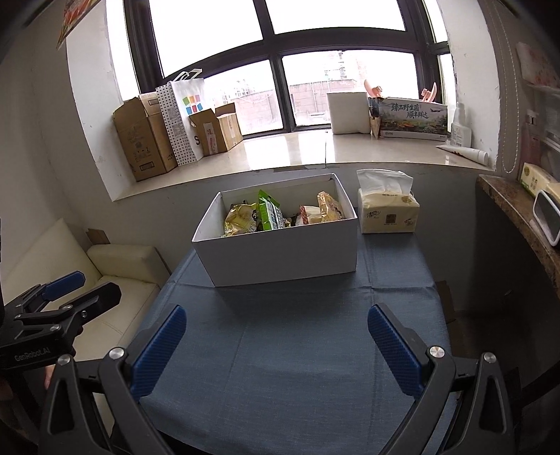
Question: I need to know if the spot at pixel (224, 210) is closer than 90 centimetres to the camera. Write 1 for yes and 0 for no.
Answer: 1

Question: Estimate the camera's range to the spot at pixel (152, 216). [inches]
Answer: 30.7 inches

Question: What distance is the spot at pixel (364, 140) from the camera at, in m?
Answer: 0.703 metres

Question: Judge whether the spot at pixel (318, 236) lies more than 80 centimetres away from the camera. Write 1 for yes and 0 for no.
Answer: 0

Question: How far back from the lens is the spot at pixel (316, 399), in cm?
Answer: 22.1 centimetres

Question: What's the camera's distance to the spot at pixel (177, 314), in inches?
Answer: 3.8 inches

